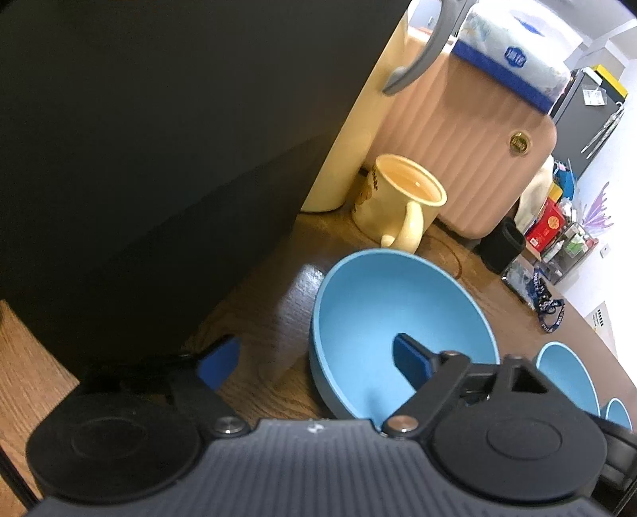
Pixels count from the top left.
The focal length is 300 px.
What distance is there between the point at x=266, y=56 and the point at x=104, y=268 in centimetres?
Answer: 9.8 cm.
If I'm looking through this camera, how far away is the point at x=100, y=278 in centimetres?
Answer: 8.6 cm.
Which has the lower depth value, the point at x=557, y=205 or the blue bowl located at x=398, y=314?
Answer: The blue bowl located at x=398, y=314.
